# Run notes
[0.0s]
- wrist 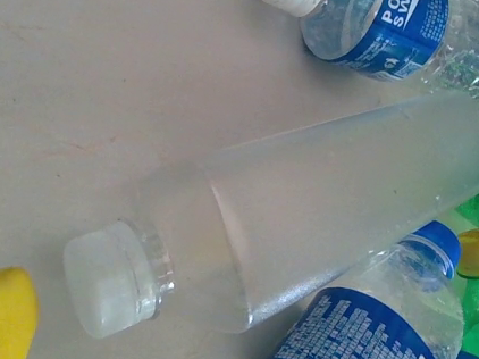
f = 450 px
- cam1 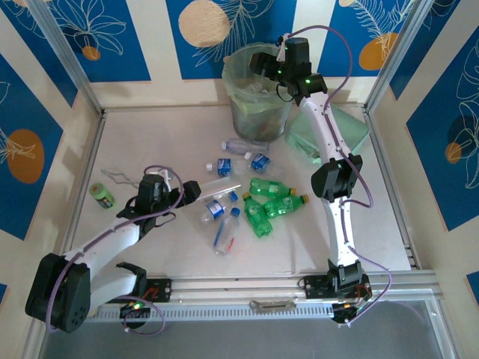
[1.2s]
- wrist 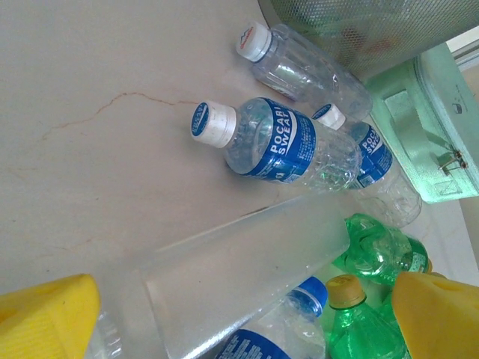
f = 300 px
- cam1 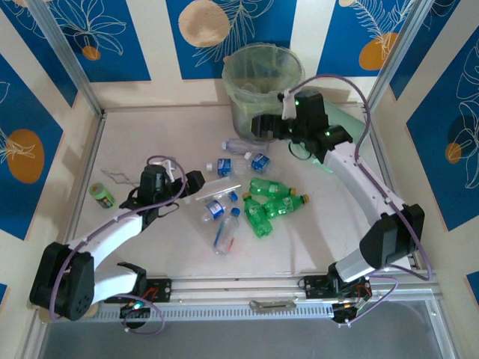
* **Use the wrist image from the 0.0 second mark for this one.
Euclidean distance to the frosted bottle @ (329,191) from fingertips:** 7.1 cm.
